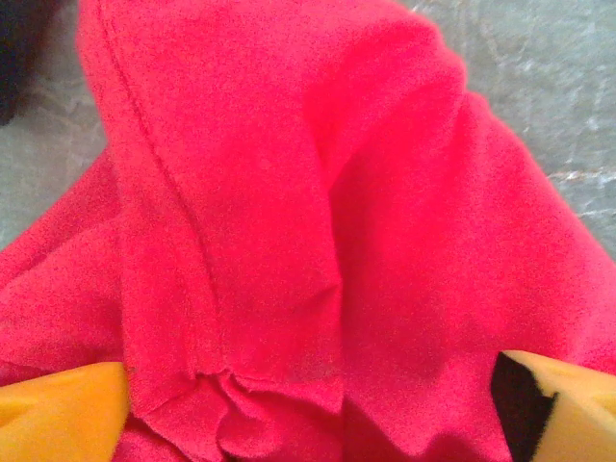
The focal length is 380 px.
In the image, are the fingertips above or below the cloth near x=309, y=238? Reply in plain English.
In the image, the fingertips are below the cloth near x=309, y=238.
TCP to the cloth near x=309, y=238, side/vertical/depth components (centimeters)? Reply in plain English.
0.0 centimeters to the right, 3.1 centimeters up and 1.2 centimeters forward, relative to the hand.
